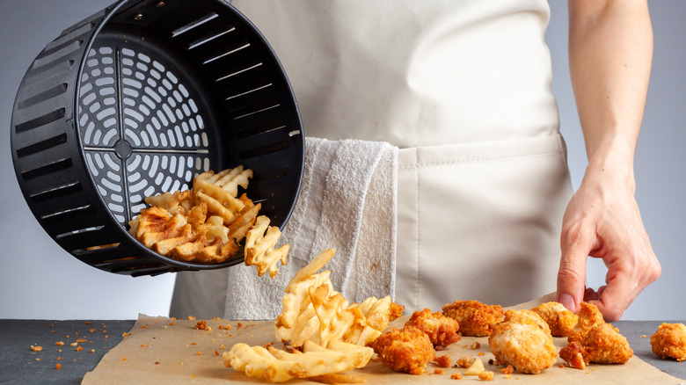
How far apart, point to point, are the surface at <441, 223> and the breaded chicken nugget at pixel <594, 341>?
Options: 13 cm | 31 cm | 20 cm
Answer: 31 cm
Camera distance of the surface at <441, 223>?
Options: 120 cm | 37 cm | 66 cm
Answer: 120 cm
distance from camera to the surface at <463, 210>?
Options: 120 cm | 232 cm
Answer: 120 cm
